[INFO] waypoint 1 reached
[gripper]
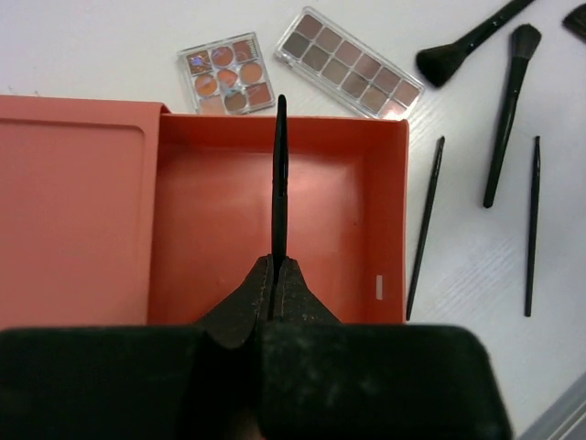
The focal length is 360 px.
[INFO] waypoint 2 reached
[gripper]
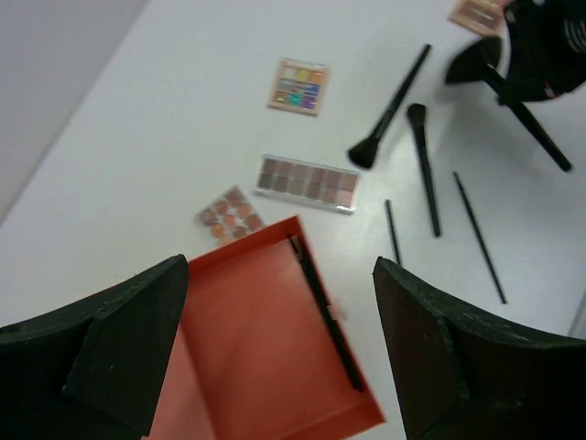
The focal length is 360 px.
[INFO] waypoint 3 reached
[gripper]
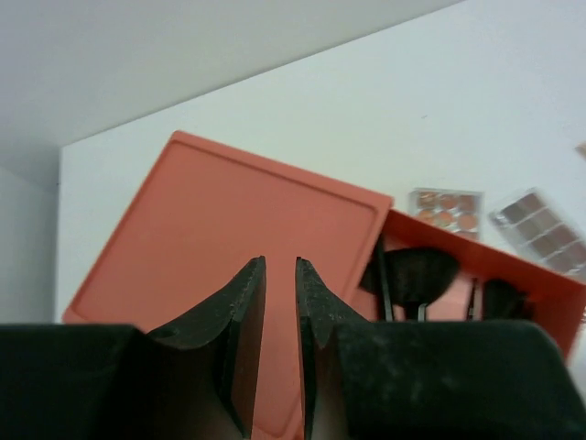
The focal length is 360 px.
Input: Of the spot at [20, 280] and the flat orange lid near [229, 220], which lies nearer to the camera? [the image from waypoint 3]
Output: The flat orange lid near [229, 220].
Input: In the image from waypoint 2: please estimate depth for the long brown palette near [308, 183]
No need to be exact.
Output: 46 cm.
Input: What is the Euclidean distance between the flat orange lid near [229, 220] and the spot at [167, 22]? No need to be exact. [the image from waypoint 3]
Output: 29 cm.
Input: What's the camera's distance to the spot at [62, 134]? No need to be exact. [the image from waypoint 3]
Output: 53 cm.
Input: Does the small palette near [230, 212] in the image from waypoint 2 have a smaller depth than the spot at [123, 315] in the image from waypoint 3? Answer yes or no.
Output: No.
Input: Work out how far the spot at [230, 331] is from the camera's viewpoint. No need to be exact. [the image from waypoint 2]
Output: 36 cm.
